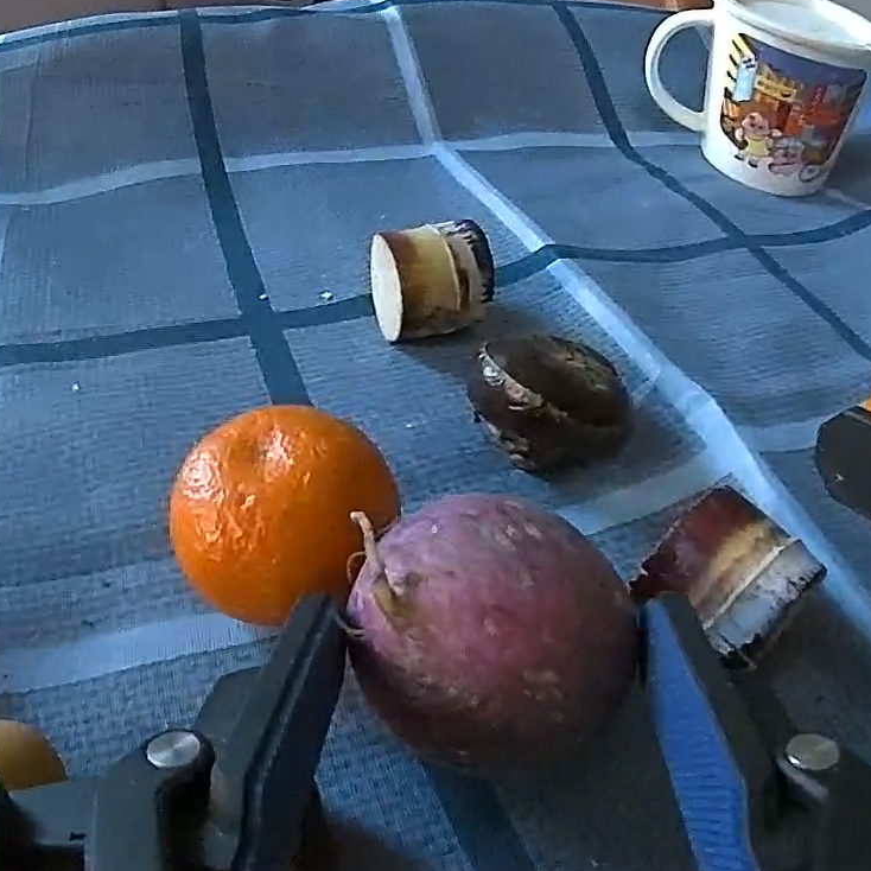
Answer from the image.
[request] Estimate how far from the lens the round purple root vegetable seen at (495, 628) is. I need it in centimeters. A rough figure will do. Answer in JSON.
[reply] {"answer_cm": 10}
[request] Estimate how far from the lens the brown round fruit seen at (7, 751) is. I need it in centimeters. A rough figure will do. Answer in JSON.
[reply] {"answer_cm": 10}
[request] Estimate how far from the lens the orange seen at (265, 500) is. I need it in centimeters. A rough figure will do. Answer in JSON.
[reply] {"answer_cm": 13}
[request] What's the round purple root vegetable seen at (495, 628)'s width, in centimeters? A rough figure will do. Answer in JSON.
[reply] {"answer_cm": 5}
